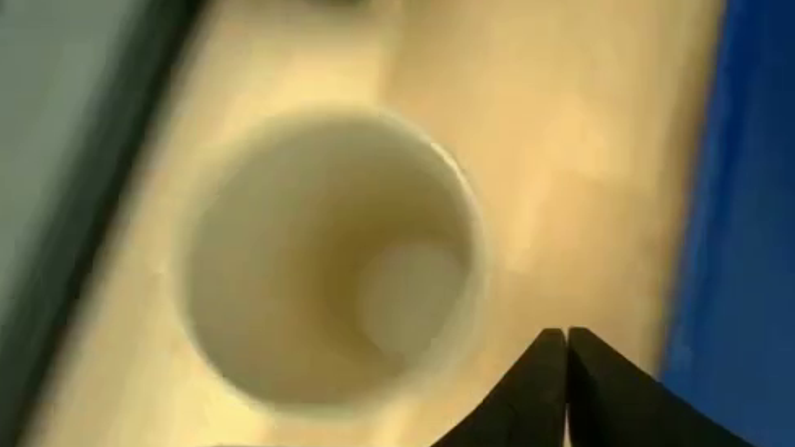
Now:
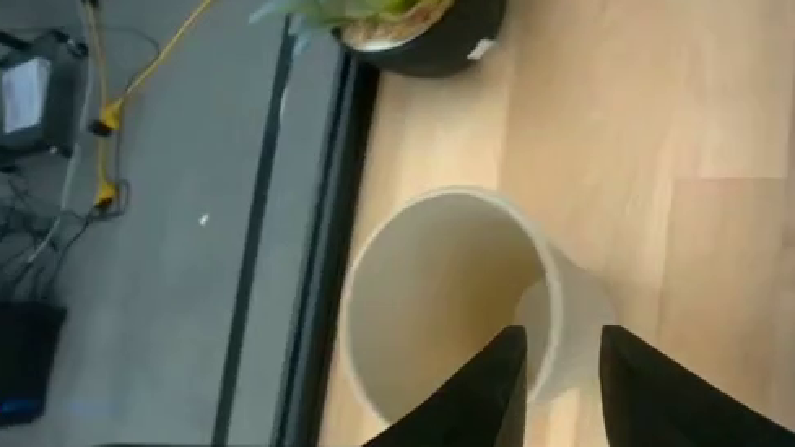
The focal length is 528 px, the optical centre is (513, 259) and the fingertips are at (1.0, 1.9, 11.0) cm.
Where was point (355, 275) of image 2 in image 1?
[200, 215]
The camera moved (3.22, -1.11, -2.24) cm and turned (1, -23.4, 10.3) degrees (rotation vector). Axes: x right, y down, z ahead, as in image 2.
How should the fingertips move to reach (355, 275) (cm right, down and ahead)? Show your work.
Same point in image 1: (200, 215)
Lens distortion: small
With the camera's turn undone = (200, 215) rotated by (-1, 23.4, -10.3) degrees = (443, 261)
Parallax in x = 443 - 355 = 88 px
Pixels from centre = 443 - 513 = -70 px
Depth = (focal length × move right - pixels from centre × move ahead) / parallax = (528 × 3.22 - (-70) × (-2.24)) / 88 = (1700.16 - 156.8) / 88 = 1543.36 / 88 = 17.5 cm
Right of the camera = (x - centre x) × depth / focal length = (355 - 513) × 17.5 / 528 = -5.2 cm
Down from the camera = (y - centre y) × depth / focal length = (275 - 259) × 17.5 / 528 = 0.5 cm
Offset = (right, down, depth) - fingertips = (-5.2, 0.5, 17.5) - (1.0, 1.9, 11.0) = (-6.2, -1.4, 6.5) cm
Would closing now pinch that exact spot? no
